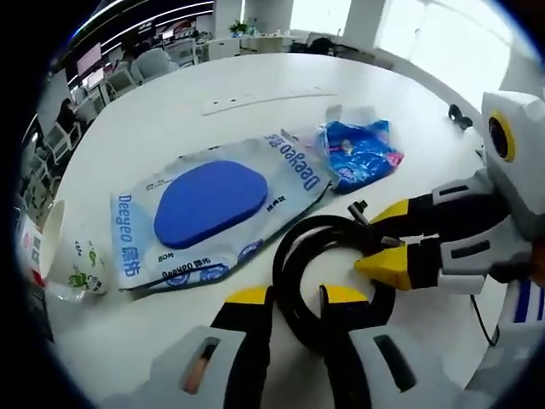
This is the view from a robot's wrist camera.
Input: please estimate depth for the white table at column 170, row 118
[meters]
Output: ~0.241 meters
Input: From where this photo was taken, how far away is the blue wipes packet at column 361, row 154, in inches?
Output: ~7.9 inches
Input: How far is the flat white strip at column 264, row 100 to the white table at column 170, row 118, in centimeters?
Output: ~17.7 centimeters
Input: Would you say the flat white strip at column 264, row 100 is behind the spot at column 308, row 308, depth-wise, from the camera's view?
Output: Yes
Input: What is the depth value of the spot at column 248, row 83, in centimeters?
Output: ~33.6 centimeters
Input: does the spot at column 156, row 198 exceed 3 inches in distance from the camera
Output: Yes
